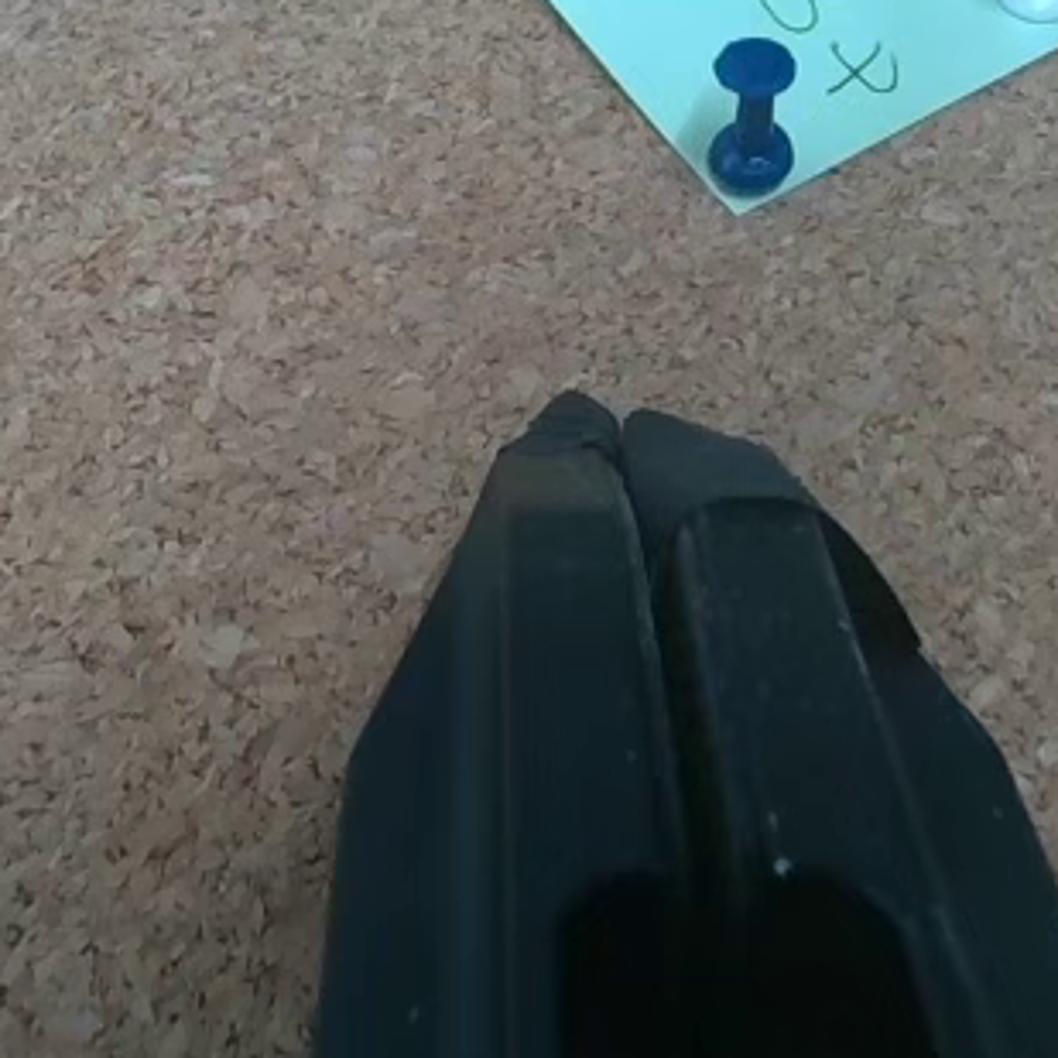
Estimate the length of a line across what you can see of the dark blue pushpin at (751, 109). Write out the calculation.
Real span: about 1.4 cm
Edges: (748, 193), (754, 39)
Span in the image = sqrt((754 - 748)^2 + (193 - 39)^2) = 154 px
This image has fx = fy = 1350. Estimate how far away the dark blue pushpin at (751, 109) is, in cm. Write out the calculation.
Distance from the camera = focal length * real span / span in the image = 1350 * 1.4 / 154 = 12.3 cm
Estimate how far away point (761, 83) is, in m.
0.116
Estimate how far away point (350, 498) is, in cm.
10.7
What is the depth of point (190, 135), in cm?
12.7
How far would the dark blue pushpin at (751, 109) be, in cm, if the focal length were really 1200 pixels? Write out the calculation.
Distance from the camera = focal length * real span / span in the image = 1200 * 1.4 / 154 = 10.9 cm
